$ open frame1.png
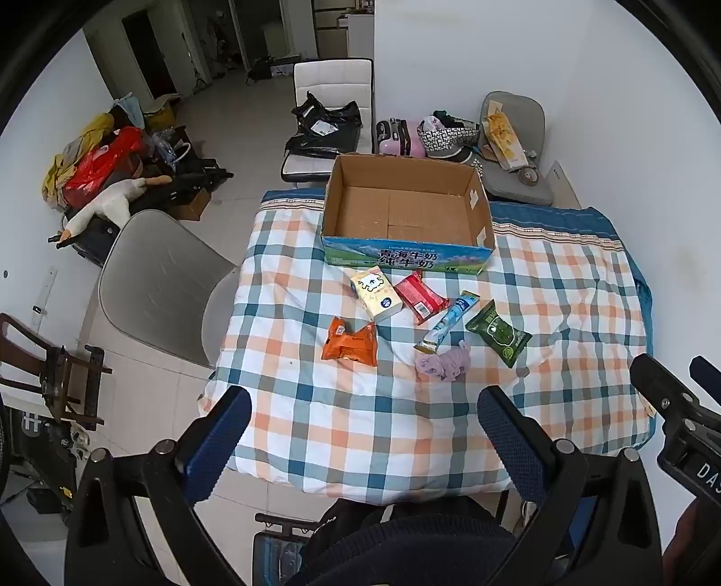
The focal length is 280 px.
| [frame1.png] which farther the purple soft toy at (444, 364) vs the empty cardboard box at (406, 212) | the empty cardboard box |
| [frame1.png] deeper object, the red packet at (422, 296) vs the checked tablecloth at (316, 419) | the red packet |
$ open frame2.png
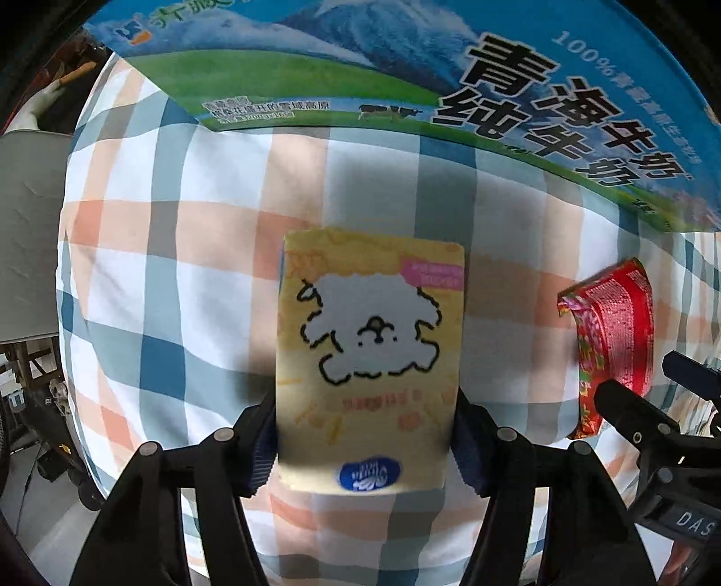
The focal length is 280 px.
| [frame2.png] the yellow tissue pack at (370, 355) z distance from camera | 9.0 centimeters |
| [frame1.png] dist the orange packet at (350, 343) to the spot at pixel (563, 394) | 43.0 centimeters |
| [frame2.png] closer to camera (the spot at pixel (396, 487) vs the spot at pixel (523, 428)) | the spot at pixel (396, 487) |
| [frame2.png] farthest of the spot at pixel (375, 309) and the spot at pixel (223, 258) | the spot at pixel (223, 258) |
